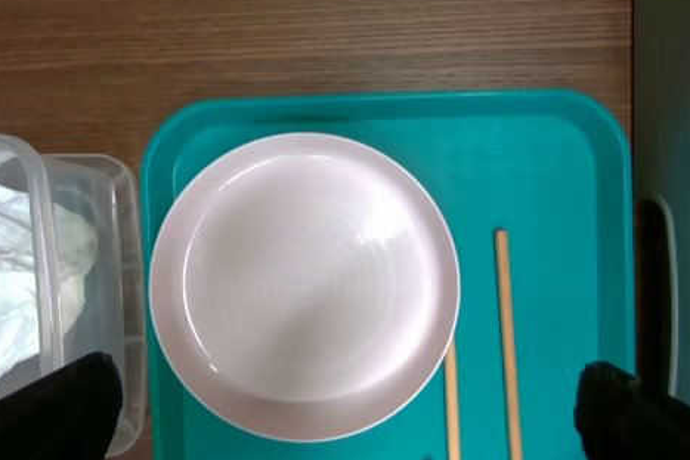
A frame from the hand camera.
the plate @ (305,280) side relative to gripper (left/right): Left
forward reach from the gripper tips to the plate @ (305,280): 18 cm
